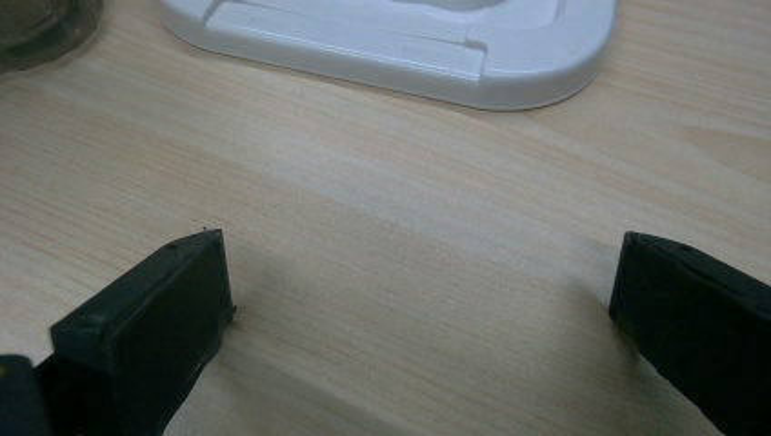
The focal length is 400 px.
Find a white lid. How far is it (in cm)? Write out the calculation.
Location: (502, 55)
Opposite edges: (233, 55), (600, 55)
Size in pixels = 600 − 233 = 367 px
Real size ≈ 12.0 cm
Distance = focal length × real size / size in pixels = 400 × 12.0 / 367 = 13.1 cm
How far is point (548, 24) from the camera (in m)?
0.126
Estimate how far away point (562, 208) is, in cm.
11.0
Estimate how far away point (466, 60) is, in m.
0.122
